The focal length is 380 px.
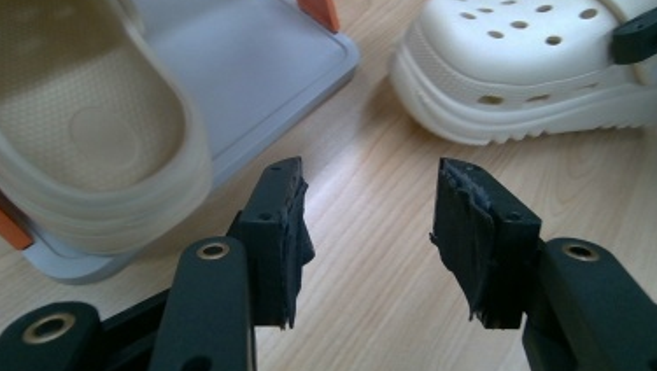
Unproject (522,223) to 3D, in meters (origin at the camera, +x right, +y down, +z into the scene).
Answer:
(0.038, 0.007, 0.074)

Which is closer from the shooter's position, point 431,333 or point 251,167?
point 431,333

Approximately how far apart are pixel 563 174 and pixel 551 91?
85 mm

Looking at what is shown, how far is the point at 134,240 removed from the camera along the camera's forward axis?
0.169m

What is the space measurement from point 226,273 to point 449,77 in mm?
191

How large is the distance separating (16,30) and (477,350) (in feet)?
0.999

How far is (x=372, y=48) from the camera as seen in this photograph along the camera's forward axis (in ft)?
1.015

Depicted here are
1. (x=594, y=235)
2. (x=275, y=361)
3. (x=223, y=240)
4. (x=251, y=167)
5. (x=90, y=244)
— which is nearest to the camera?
(x=223, y=240)

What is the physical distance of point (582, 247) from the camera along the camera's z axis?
0.071m

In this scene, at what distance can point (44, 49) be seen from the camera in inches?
7.82

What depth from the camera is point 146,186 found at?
0.152m

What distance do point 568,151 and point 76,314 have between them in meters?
0.337

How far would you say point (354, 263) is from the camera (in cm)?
21.9

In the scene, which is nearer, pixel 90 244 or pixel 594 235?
pixel 90 244

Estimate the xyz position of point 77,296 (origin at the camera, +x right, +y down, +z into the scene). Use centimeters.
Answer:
(-12.0, 5.3, 18.2)

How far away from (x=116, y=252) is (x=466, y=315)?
18.8cm

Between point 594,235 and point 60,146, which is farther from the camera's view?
point 594,235

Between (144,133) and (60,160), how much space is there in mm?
36

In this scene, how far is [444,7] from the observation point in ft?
0.718

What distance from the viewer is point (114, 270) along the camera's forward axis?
0.619 ft

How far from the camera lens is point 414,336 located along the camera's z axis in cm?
20.6

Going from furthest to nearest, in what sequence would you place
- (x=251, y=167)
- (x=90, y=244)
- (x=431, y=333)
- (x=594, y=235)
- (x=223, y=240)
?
(x=594, y=235) > (x=251, y=167) > (x=431, y=333) > (x=90, y=244) > (x=223, y=240)

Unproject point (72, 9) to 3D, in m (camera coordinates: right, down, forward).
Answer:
(-0.141, -0.097, 0.209)
